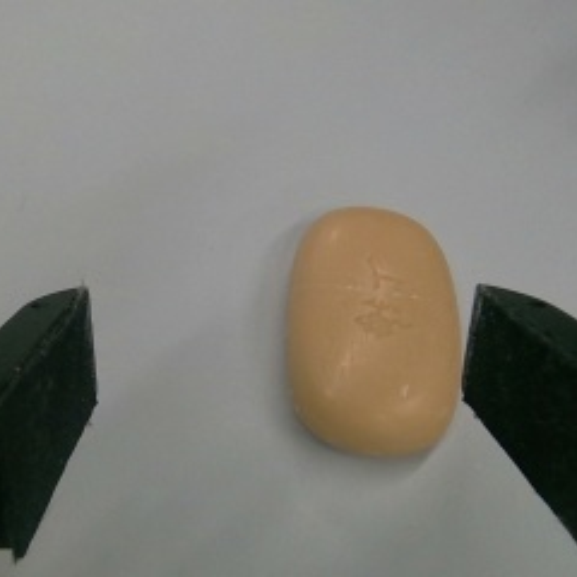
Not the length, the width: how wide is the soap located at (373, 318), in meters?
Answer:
A gripper closing on the soap located at (373, 318) needs an opening of about 0.054m.
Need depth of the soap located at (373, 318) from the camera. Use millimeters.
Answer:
Looking through the camera, the soap located at (373, 318) is about 163mm away.
